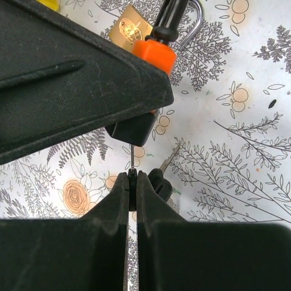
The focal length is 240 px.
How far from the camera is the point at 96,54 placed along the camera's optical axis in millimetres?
83

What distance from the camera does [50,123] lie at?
0.281 feet

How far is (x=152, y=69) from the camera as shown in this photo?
88 millimetres

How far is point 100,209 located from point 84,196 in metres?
0.175

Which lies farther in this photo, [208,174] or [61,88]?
[208,174]

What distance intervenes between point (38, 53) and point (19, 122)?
2.5 cm

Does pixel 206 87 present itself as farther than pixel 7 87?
Yes

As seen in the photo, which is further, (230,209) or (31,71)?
(230,209)

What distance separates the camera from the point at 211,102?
0.179 m

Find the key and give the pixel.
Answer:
(131,155)

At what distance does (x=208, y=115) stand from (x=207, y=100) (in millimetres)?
11

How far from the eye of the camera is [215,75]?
17.5 cm

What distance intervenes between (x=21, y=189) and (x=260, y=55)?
1.000 ft

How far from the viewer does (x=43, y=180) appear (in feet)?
0.925

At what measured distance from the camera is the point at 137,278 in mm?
67

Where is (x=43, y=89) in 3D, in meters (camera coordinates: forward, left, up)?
(0.082, 0.036, 0.020)

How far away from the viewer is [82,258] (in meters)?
0.031

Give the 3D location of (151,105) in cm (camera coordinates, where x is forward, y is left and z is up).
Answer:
(9.2, -0.2, 1.5)
